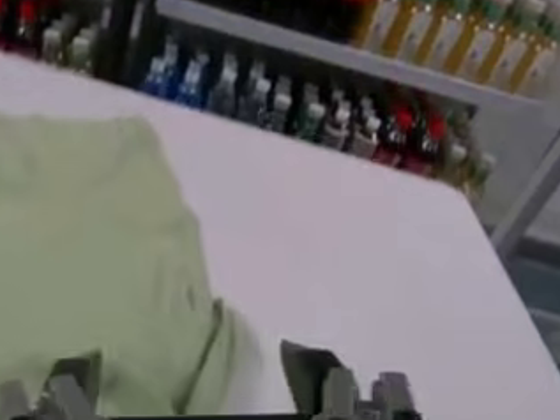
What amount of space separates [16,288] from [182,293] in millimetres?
108

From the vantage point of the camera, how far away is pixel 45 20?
1326mm

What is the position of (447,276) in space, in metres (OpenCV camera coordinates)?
(0.141, 0.058, 0.531)

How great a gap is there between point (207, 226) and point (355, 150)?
1014 mm

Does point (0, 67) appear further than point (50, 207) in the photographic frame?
Yes

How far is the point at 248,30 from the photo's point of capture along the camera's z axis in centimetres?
128.5

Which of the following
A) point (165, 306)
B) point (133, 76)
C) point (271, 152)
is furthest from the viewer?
point (133, 76)

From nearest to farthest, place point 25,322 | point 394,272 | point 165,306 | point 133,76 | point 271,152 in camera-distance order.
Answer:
1. point 25,322
2. point 165,306
3. point 394,272
4. point 271,152
5. point 133,76

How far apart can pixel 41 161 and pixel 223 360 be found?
9.15 inches

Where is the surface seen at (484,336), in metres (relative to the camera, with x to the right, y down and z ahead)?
(0.154, 0.098, 0.477)

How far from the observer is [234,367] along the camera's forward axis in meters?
0.354

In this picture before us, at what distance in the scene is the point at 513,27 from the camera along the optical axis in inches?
53.09

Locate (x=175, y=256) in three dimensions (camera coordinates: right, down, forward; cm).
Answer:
(-7.6, 3.4, 41.7)

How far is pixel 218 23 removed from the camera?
4.199 ft

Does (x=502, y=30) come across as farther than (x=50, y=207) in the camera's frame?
Yes

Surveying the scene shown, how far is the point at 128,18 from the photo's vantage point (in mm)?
1185

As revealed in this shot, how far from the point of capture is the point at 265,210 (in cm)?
51.7

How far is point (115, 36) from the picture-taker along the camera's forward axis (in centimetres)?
119.9

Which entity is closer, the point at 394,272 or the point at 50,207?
the point at 50,207

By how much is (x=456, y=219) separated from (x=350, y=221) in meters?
0.137

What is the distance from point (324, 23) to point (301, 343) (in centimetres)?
106.5

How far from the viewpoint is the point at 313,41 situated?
1.296 meters

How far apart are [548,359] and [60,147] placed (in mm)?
425
